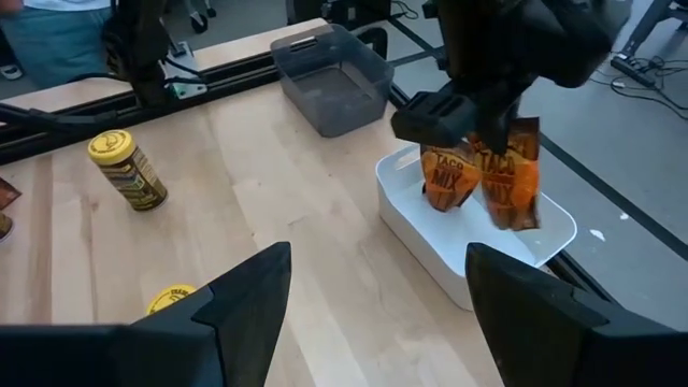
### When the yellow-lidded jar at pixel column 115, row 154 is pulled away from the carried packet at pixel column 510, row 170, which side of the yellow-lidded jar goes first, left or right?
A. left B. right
A.

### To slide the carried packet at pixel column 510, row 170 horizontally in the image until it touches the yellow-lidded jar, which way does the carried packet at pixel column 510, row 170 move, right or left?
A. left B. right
A.

